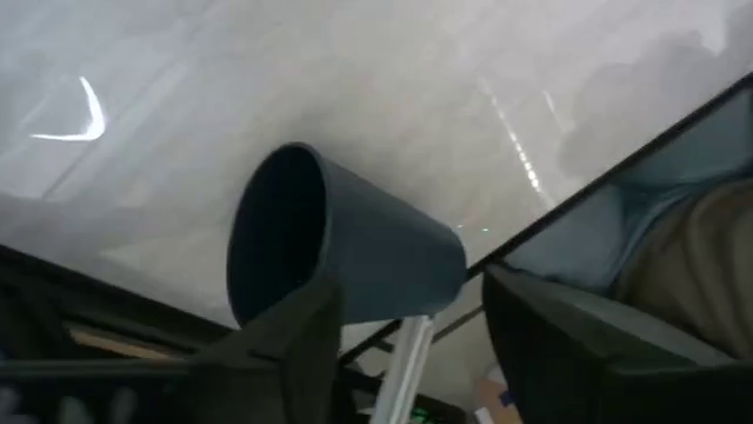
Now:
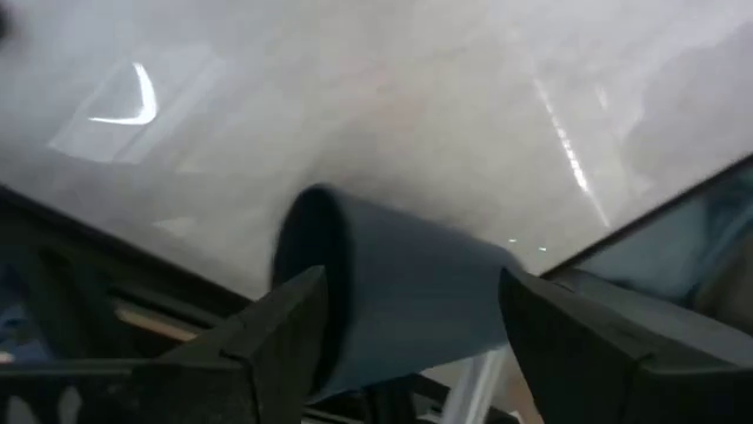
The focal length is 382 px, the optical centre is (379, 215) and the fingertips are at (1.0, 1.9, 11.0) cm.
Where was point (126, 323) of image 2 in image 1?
[80, 343]
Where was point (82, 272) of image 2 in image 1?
[34, 299]
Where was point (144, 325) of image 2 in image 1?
[97, 345]
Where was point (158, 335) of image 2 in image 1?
[112, 352]
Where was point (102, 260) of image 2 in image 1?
[53, 288]
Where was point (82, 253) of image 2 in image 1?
[34, 282]
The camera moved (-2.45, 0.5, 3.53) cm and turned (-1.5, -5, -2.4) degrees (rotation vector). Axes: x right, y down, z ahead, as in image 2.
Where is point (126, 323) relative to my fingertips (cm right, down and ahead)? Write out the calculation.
In image 1: (80, 343)
Lens distortion: small
Corrected for the turn = (80, 343) rotated by (1.5, 5, 2.4) degrees = (128, 314)
Shift in y = 314 − 323 = -9 px, too small to triangulate
Estimated depth ≈ 19.9 cm
Right of the camera ≈ -13.4 cm
Down from the camera ≈ 5.7 cm
Offset = (right, down, depth) − fingertips = (-13.4, 5.7, 19.9) − (1.0, 1.9, 11.0) = (-14.4, 3.8, 8.9) cm
If I closed now, would that point be between the fingertips? no
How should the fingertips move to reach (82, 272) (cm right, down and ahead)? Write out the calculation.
In image 1: (34, 299)
Lens distortion: small
Corrected for the turn = (34, 299) rotated by (1.5, 5, 2.4) degrees = (89, 270)
Shift in x = 89 − 82 = 7 px, too small to triangulate
Estimated depth ≈ 17.8 cm
Right of the camera ≈ -14.0 cm
Down from the camera ≈ 2.7 cm
Offset = (right, down, depth) − fingertips = (-14.0, 2.7, 17.8) − (1.0, 1.9, 11.0) = (-15.0, 0.8, 6.8) cm
If I closed now, would that point be between the fingertips? no
